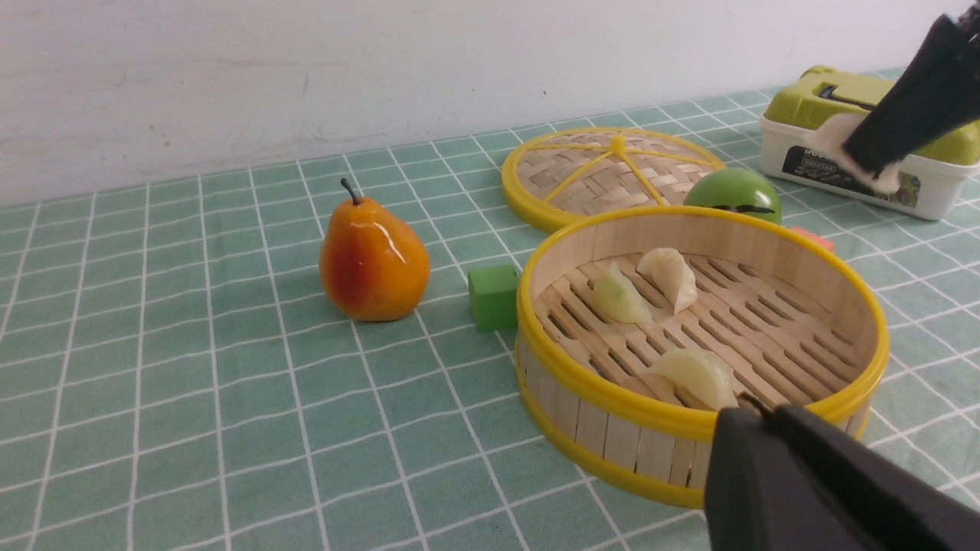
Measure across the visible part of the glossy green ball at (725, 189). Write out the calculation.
Physical size ≈ 6.4 cm
Edge pixels: (696, 183), (779, 200)
Size in the image = √((779 - 696)² + (200 - 183)²) = 85 px
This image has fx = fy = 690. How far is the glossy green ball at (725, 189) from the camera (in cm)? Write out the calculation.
Distance from the camera = focal length · physical size / size in the image = 690 · 6.4 / 85 = 52.0 cm
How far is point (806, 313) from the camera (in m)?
0.459
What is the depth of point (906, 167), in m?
0.601
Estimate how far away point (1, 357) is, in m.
0.478
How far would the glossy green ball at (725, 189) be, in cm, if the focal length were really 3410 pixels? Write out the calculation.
Distance from the camera = focal length · physical size / size in the image = 3410 · 6.4 / 85 = 256.8 cm
